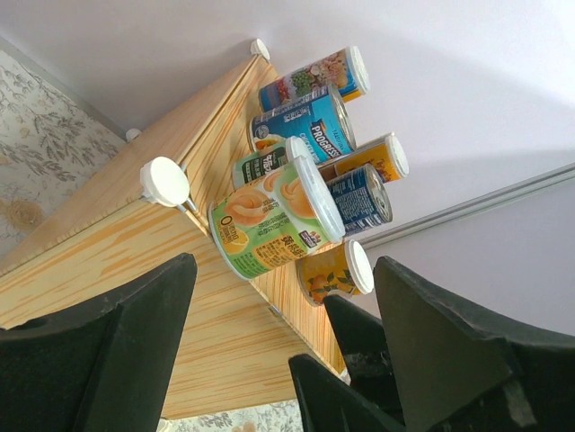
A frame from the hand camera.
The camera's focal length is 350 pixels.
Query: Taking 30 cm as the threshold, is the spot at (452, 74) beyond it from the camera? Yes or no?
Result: Yes
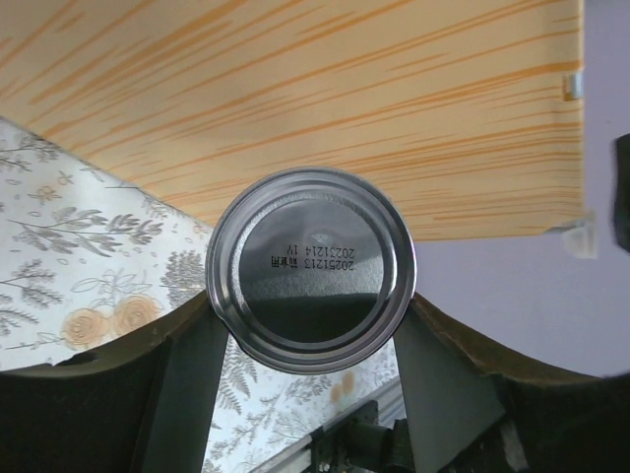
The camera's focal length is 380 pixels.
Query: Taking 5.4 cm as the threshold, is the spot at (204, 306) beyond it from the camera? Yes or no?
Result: Yes
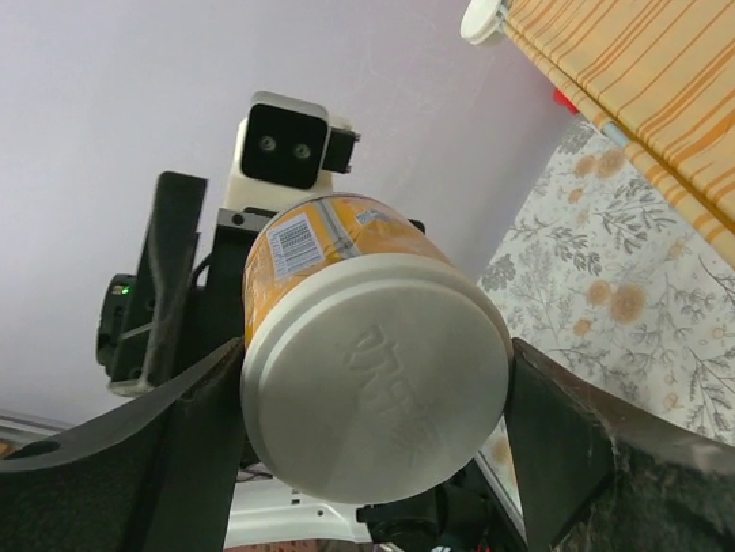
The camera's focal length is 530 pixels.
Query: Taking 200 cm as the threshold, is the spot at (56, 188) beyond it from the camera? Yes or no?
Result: No
